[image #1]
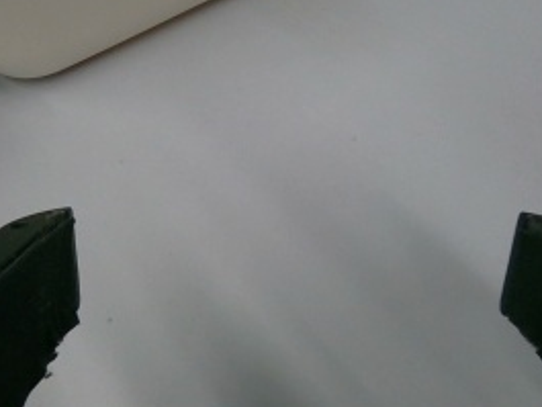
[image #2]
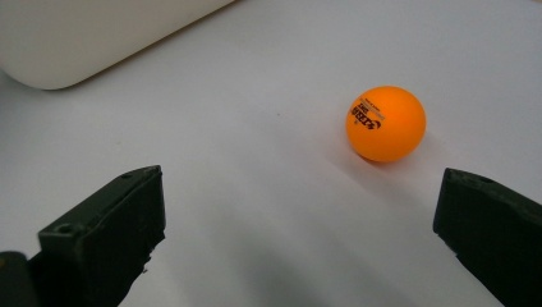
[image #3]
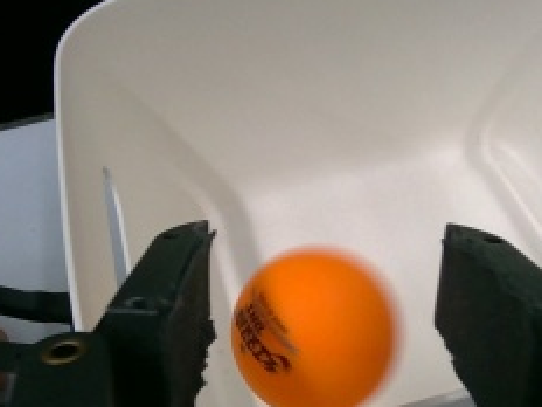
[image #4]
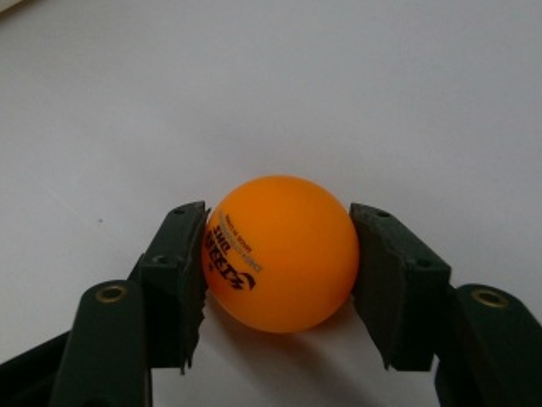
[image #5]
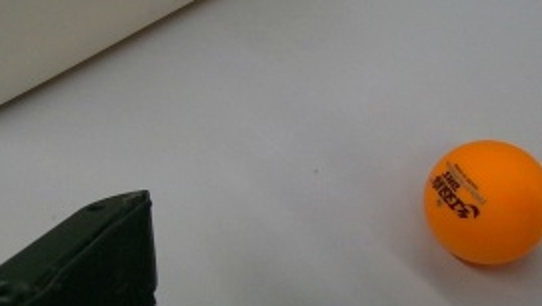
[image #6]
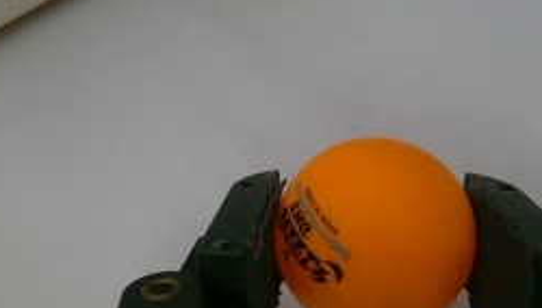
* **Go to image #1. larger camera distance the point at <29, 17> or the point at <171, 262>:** the point at <29, 17>
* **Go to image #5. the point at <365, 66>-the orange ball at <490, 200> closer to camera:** the orange ball at <490, 200>
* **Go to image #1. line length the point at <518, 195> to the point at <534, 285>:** 11 cm
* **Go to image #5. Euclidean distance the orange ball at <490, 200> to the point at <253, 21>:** 17 cm
